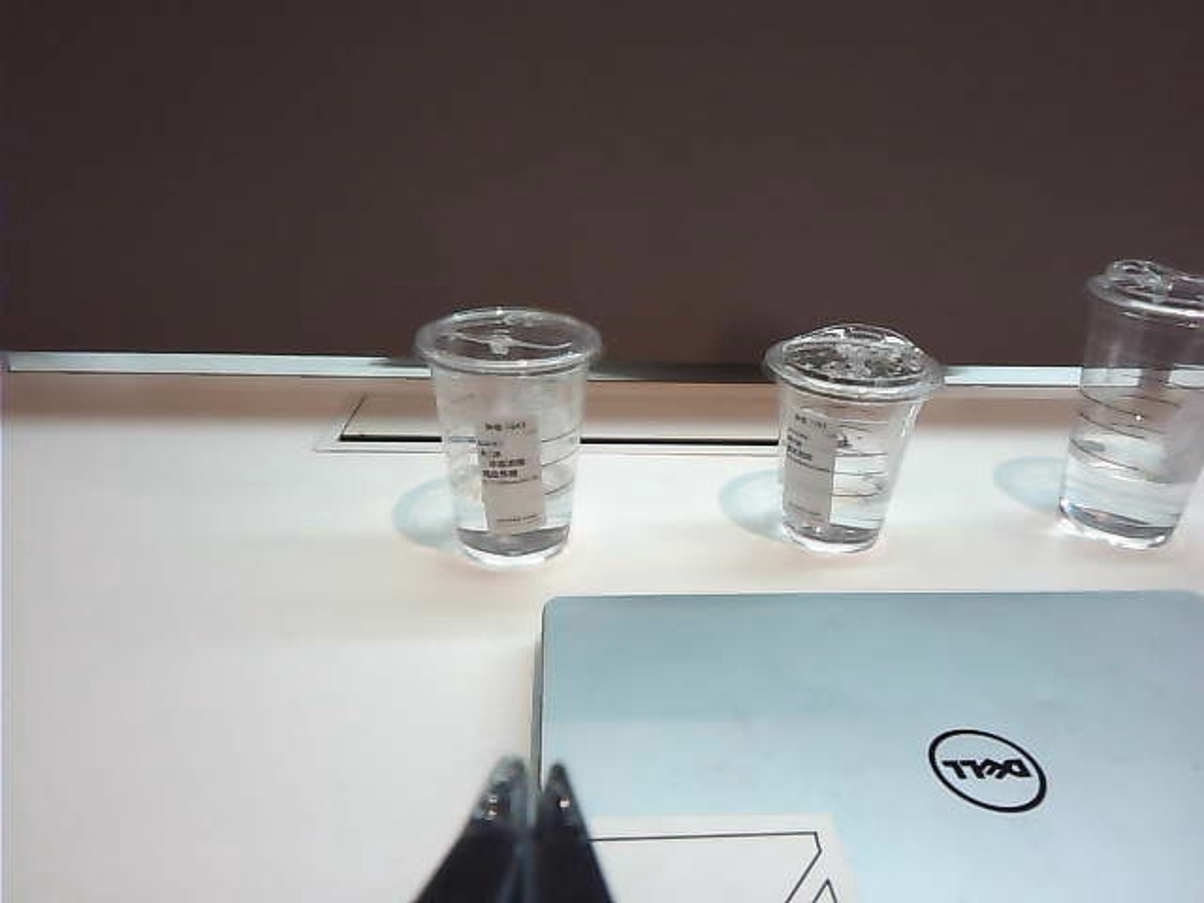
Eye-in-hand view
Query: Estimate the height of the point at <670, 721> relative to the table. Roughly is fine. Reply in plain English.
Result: Relative to the table, the height of the point at <670, 721> is 2 cm.
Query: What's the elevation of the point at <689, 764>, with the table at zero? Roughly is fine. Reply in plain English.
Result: Measured up from the table, the point at <689, 764> is at 2 cm.
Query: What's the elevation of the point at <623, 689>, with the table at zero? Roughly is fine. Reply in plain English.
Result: Measured up from the table, the point at <623, 689> is at 2 cm.
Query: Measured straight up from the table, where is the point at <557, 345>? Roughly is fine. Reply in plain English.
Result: Relative to the table, the height of the point at <557, 345> is 12 cm.
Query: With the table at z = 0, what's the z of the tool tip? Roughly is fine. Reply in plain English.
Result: The fingertips are 18 cm off the table.
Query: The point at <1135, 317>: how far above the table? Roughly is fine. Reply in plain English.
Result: Relative to the table, the height of the point at <1135, 317> is 14 cm.
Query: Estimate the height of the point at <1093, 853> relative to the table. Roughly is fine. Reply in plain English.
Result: The point at <1093, 853> is 2 cm above the table.
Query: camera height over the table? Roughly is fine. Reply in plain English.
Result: The camera is 25 cm above the table.
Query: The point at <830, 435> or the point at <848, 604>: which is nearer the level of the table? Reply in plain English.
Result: Of the point at <830, 435> and the point at <848, 604>, the point at <848, 604> is lower.
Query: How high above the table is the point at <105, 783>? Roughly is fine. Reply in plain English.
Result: The point at <105, 783> is 0 cm above the table.
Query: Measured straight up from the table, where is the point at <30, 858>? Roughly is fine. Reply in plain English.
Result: The point at <30, 858> is 0 cm above the table.
